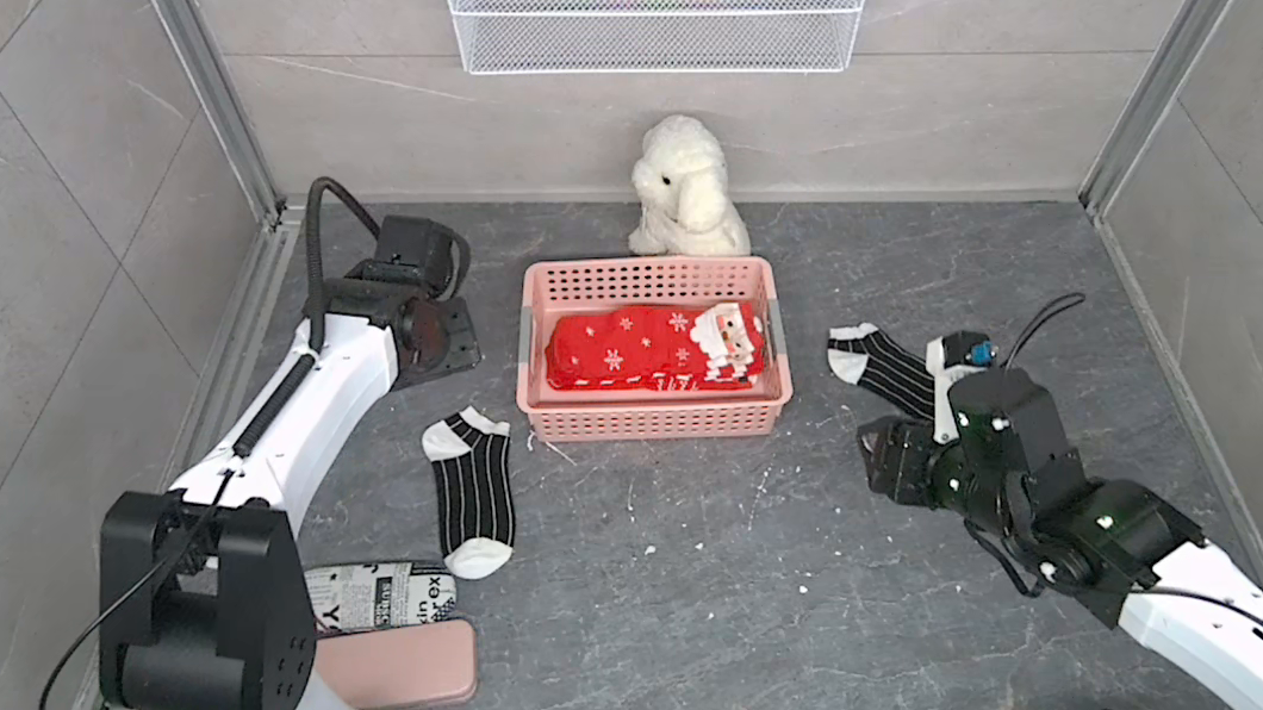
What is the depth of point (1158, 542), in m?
0.537
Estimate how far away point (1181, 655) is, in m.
0.513
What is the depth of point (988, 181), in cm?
125.6
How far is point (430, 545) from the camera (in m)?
0.915
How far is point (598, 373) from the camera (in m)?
1.004
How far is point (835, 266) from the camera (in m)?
1.159
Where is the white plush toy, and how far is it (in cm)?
(678, 179), 99.3 cm
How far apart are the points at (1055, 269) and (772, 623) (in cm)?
62.3
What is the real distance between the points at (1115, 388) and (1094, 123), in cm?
36.8
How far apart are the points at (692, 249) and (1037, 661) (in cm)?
56.4
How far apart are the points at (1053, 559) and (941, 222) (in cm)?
72.1
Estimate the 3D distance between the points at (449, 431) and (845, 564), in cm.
45.7
